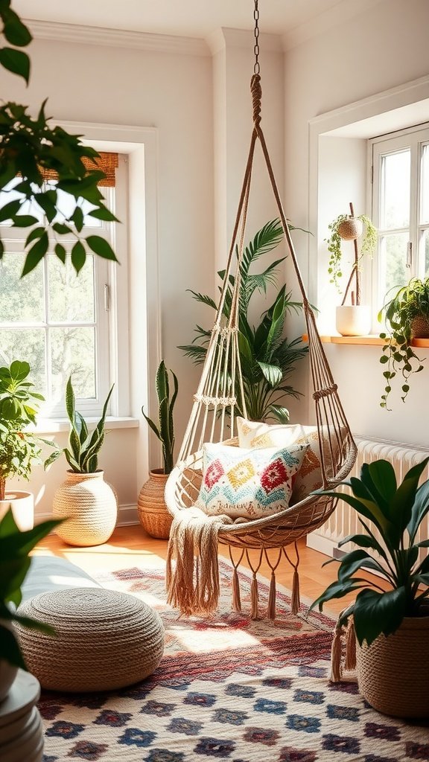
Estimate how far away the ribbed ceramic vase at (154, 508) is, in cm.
458.2
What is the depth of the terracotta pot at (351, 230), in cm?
416.8
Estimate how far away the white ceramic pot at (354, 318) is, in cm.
415.6
